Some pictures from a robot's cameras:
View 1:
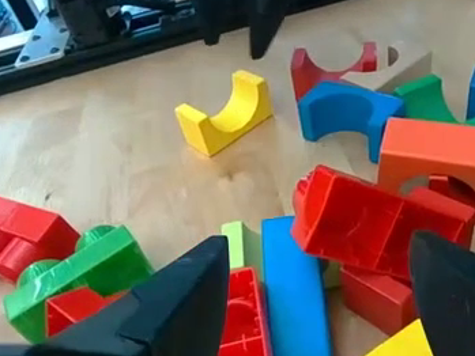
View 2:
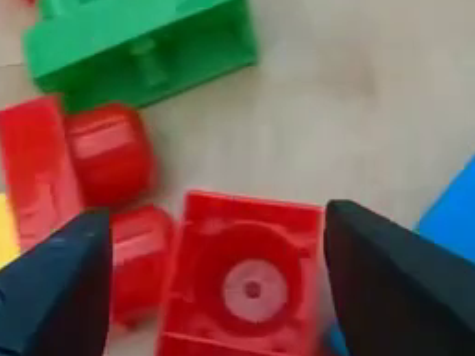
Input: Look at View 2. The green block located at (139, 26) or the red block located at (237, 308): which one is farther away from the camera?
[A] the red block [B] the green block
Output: B
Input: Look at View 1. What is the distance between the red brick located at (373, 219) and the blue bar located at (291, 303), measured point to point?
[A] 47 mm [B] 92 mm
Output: A
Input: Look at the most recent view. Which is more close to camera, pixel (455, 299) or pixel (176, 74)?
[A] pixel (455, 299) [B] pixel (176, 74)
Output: A
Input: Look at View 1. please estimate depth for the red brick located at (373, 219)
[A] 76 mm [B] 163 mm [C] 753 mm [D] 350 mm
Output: B
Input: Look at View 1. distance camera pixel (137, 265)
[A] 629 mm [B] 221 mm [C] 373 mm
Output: B
